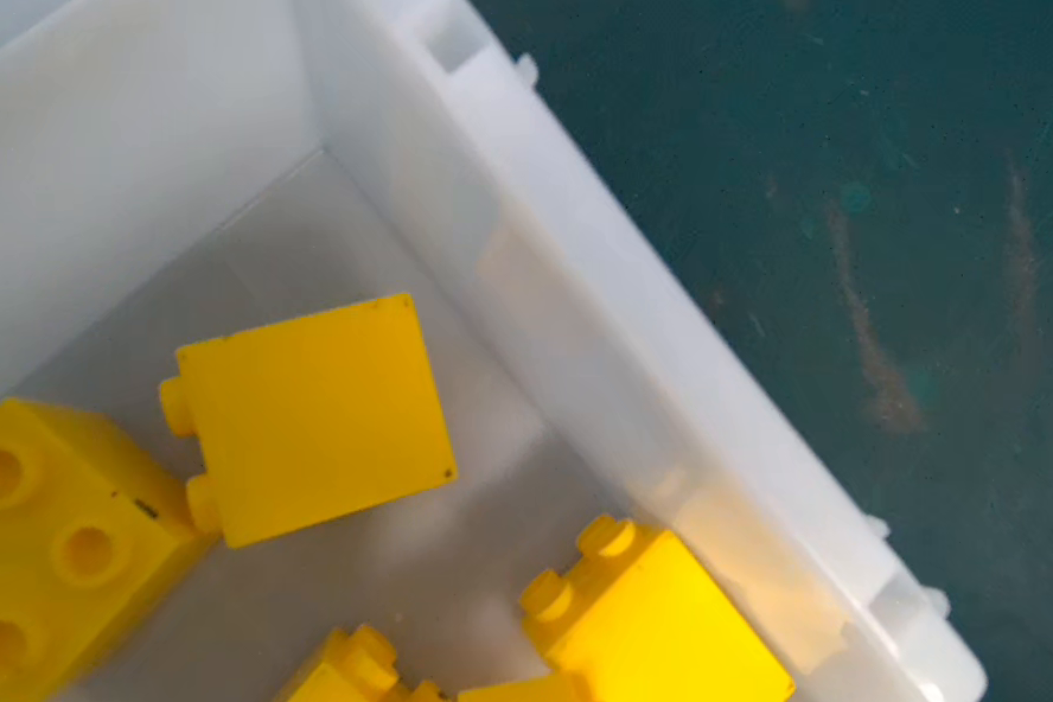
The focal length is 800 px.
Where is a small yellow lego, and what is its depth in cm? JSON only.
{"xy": [308, 403], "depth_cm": 12.9}
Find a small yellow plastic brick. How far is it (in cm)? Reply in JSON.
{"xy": [39, 542], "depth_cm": 11.7}
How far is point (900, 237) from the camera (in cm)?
19.3
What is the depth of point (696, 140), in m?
0.18
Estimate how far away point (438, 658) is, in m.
0.16
